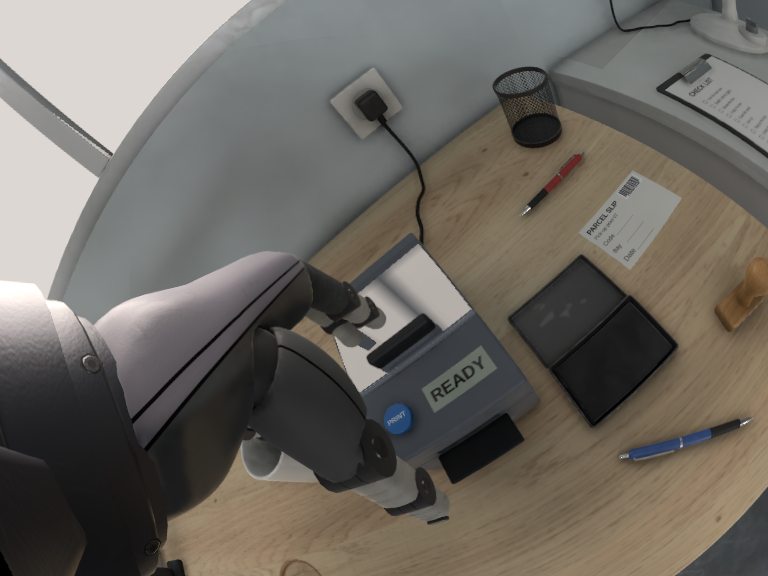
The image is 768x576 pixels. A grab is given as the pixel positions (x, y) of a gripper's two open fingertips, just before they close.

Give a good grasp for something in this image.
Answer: [[686, 407], [687, 472]]

